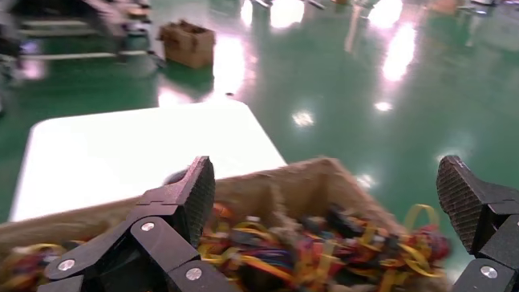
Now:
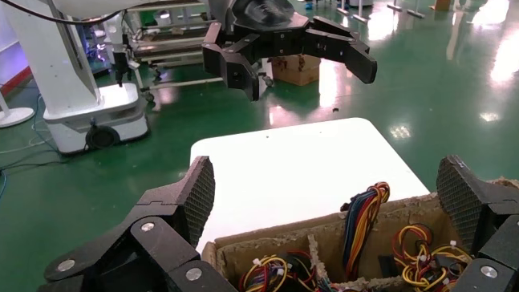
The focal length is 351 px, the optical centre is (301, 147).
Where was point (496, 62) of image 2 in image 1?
[387, 57]
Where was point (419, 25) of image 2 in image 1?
[320, 15]
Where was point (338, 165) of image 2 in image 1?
[206, 149]
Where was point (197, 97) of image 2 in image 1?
[72, 74]
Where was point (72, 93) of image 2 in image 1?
out of view
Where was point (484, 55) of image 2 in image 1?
[377, 49]
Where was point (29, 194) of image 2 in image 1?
out of view
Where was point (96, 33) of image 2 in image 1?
out of view
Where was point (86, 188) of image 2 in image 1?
out of view
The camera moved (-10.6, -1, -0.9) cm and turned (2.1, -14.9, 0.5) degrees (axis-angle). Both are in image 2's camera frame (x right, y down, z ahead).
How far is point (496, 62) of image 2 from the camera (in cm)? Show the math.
In image 1: (387, 57)
Lens distortion: small
Corrected for the turn = (387, 57) rotated by (-2.1, 14.9, -0.5) degrees = (491, 61)
Disparity in x = 491 - 496 = -5 px, too small to triangulate
Depth ≈ 352.9 cm
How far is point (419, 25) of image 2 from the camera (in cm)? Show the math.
In image 1: (320, 15)
Lens distortion: small
Corrected for the turn = (320, 15) rotated by (-2.1, 14.9, -0.5) degrees = (413, 23)
Disparity in x = 413 - 419 = -6 px, too small to triangulate
Depth ≈ 481.8 cm
